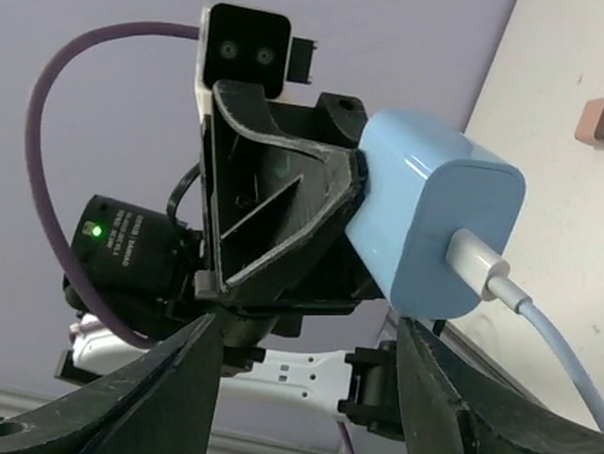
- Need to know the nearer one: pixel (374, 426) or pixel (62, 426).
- Pixel (62, 426).
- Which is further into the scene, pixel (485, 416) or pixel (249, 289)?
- Pixel (249, 289).
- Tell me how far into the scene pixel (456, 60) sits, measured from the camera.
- 79.6 cm.
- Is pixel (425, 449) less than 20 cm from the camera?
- Yep.
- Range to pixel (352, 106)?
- 26.2 cm.
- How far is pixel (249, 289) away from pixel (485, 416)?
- 12.8 cm.
